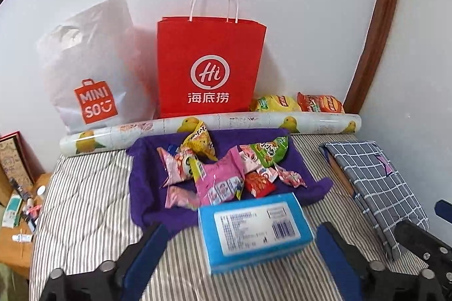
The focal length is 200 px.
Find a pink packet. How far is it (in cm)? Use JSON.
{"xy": [180, 197], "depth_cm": 31.9}
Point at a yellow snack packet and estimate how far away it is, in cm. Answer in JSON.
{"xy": [198, 142], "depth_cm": 38.8}
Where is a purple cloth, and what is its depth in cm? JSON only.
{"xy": [148, 173], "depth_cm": 34.8}
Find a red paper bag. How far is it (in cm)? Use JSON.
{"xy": [207, 58], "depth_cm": 37.5}
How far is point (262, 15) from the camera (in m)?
0.43
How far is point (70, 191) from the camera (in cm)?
31.0
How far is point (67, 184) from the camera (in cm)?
31.8
